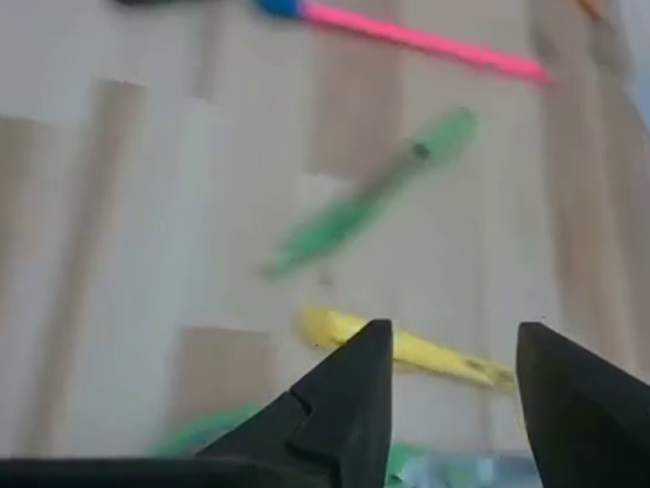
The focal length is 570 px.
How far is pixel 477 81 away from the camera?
30.9 centimetres

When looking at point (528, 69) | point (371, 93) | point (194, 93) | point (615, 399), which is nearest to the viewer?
point (615, 399)

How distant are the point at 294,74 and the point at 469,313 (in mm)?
140

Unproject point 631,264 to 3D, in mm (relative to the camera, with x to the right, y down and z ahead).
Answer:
(171, 12, 296)

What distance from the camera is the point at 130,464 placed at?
38mm

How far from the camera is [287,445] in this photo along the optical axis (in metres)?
0.062

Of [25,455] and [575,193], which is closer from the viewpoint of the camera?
[25,455]

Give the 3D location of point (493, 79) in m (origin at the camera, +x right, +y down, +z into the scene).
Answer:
(0.096, -0.093, 0.313)

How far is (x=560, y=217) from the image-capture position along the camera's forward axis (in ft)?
0.962

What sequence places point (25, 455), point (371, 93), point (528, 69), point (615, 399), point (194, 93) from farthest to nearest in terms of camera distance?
point (528, 69) → point (371, 93) → point (194, 93) → point (25, 455) → point (615, 399)

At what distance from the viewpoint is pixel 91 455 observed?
0.685 ft

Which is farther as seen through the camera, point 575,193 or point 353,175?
point 575,193

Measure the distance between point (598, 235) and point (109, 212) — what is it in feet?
0.792

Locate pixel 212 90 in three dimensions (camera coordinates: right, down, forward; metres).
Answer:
(-0.049, -0.068, 0.261)

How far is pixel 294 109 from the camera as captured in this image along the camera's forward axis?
270mm

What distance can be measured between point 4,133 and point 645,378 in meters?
0.308

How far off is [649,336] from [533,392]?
0.780 ft

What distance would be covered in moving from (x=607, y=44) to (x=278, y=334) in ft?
0.955

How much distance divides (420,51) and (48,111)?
7.08 inches

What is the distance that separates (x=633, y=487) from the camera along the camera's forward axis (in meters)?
0.060

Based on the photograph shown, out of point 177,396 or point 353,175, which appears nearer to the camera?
point 177,396

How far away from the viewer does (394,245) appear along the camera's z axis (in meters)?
0.260

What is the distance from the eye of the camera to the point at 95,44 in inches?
9.97
